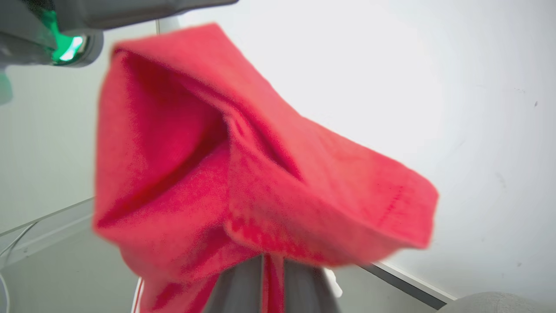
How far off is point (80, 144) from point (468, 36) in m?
1.068

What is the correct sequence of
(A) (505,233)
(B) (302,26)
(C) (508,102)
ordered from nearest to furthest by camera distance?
(C) (508,102) → (A) (505,233) → (B) (302,26)

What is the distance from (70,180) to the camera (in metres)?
0.667

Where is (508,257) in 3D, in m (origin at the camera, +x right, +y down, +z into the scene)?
(0.544, 0.198, 0.460)

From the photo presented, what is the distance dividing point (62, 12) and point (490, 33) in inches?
23.71

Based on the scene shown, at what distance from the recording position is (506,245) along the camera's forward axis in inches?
17.95

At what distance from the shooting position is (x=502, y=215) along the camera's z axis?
445 mm

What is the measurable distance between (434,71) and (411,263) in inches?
20.45

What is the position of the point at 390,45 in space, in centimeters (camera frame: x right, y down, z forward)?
(26.1, -29.2, 47.4)

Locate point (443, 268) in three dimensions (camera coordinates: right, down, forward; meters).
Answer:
(0.459, 0.264, 0.563)

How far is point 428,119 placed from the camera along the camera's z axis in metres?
0.476

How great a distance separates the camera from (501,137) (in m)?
0.407

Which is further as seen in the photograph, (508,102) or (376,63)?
(376,63)

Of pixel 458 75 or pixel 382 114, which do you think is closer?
pixel 458 75

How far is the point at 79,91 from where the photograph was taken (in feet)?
2.025

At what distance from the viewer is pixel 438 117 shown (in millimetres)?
463

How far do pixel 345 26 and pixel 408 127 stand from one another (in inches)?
11.58

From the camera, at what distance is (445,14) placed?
398mm

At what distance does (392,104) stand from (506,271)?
48.9 cm

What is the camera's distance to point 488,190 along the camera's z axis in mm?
447

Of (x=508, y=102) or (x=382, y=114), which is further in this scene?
(x=382, y=114)

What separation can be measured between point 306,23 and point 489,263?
0.772 meters

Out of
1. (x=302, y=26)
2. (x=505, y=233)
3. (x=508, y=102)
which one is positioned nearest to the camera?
(x=508, y=102)
